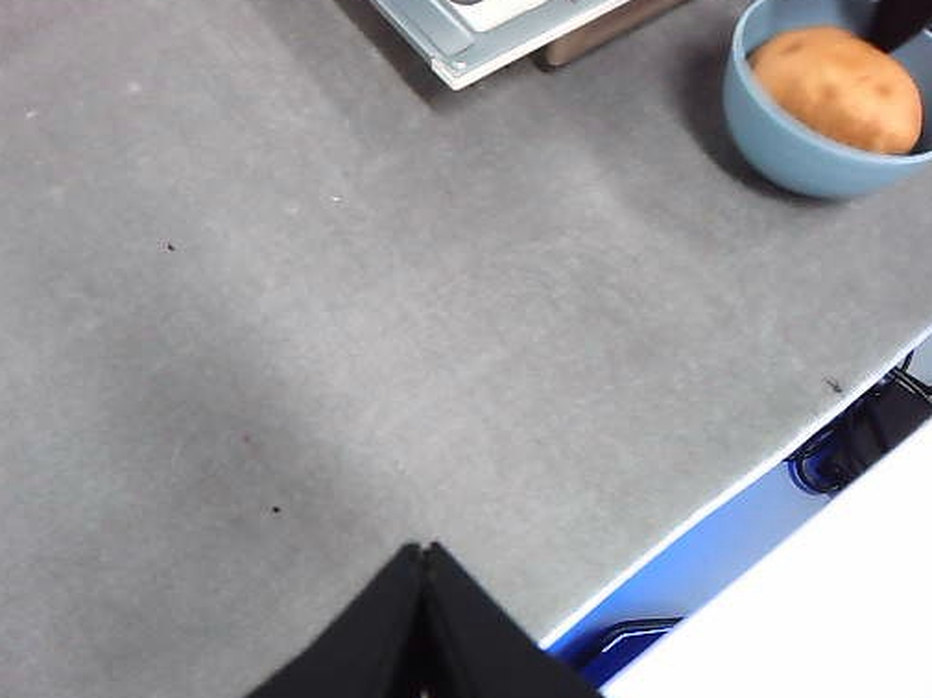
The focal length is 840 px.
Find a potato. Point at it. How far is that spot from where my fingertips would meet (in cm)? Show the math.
Where the fingertips would meet: pixel (428, 603), depth ≈ 12.3 cm
Potato: pixel (840, 85), depth ≈ 40.7 cm
Forward = object depth − fingertip depth = 40.7 − 12.3 = 28.4 cm
Right of the fingertips ≈ 20.1 cm
Down from the fingertips ≈ -18.3 cm
Distance = √(forward² + right² + down²) = √(28.4² + 20.1² + (-18.3)²) = 39.3 cm
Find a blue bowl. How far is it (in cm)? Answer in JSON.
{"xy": [811, 165], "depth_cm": 40.6}
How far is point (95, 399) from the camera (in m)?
0.380
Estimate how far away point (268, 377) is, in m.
0.389
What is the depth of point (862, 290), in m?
0.426
